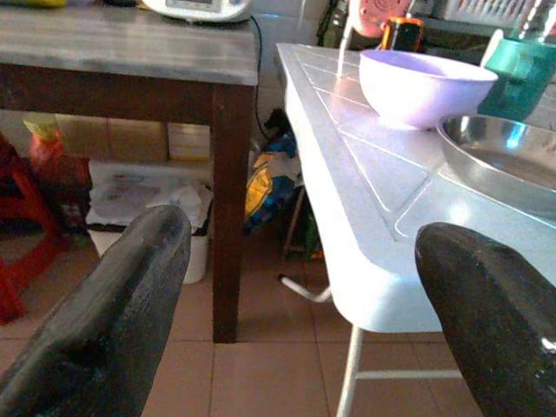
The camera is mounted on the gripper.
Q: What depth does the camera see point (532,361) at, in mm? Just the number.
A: 61
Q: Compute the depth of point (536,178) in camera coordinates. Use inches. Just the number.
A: 12.2
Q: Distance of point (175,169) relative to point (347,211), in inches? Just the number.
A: 37.5
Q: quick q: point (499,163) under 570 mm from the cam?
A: Yep
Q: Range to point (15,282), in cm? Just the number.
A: 91.6
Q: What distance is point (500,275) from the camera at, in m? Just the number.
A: 0.071
